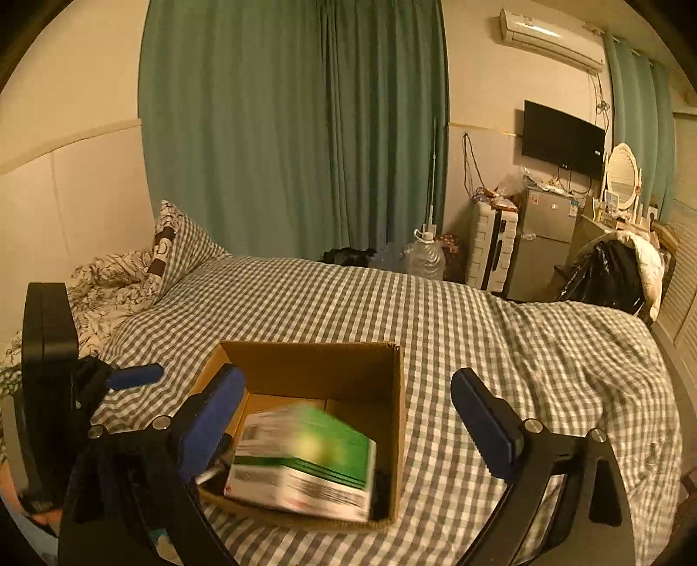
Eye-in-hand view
### Measure how far the spot at (x=127, y=194) and the grey checked duvet at (x=479, y=331) are from each other. Answer in cm. Number only.
98.3

### Can you see a suitcase? Answer yes or no.
yes

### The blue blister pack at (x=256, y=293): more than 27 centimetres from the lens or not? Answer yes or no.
blue blister pack not found

### Let me know the depth of the spot at (x=546, y=241). Answer in cm. Number only.
136.0

